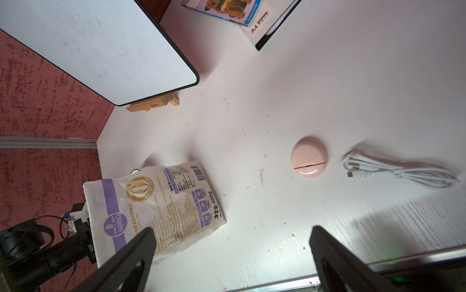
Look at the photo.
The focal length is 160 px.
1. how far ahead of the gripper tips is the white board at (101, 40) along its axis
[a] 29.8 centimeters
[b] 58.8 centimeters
a
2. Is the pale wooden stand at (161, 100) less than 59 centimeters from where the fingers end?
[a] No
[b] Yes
b
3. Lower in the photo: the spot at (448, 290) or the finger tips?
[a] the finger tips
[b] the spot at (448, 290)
b
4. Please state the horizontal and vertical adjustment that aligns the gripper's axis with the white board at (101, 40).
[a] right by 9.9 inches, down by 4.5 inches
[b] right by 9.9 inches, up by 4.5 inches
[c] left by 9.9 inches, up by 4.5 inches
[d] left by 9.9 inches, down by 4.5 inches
c
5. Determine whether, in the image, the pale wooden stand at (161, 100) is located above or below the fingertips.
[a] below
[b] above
b
